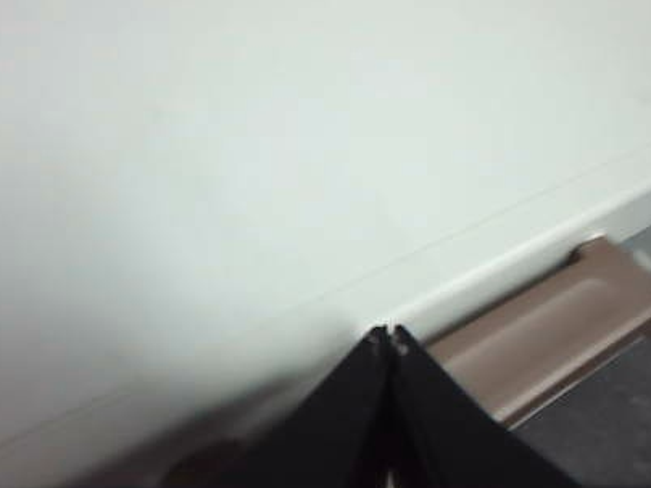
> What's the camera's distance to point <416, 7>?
About 26.2 cm.
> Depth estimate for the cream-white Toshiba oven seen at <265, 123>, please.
About 21.0 cm.
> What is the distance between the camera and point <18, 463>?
About 14.0 cm.
